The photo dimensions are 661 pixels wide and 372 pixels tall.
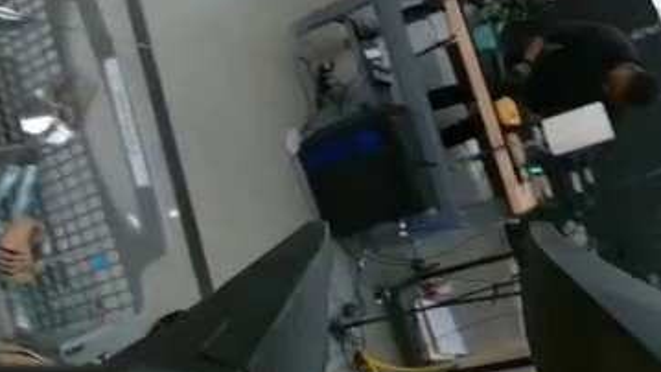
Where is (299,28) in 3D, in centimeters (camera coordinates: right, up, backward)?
(-15.4, 79.1, -295.2)

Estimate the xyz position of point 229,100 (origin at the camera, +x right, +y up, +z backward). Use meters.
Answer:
(-0.391, 0.336, -2.330)

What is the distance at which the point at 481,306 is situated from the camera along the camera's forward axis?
3.30 m

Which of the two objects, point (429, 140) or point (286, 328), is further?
point (429, 140)

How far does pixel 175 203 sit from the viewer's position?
1935mm

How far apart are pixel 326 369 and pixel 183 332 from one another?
7.812ft

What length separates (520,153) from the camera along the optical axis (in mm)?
2535

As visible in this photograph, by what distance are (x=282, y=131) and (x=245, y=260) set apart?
0.67m

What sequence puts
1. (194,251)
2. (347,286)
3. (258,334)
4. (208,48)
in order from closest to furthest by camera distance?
(258,334)
(194,251)
(208,48)
(347,286)

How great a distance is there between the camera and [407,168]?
2392 mm

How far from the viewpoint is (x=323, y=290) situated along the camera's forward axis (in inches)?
3.60

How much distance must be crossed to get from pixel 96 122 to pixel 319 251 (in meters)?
0.42

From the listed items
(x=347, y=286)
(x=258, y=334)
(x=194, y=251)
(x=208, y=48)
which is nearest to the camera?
(x=258, y=334)

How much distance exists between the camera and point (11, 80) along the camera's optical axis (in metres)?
0.50

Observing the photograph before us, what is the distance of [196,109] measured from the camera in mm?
2144

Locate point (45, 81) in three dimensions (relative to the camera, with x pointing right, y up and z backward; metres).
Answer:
(-0.225, 0.083, -0.479)

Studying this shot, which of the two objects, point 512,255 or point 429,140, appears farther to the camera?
point 512,255

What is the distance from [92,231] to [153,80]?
1.64m

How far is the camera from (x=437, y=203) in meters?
2.48

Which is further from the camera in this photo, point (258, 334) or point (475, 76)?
point (475, 76)

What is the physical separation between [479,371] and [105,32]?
9.100ft

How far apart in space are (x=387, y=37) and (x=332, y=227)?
2.977ft

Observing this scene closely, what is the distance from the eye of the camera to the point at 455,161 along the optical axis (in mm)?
2874
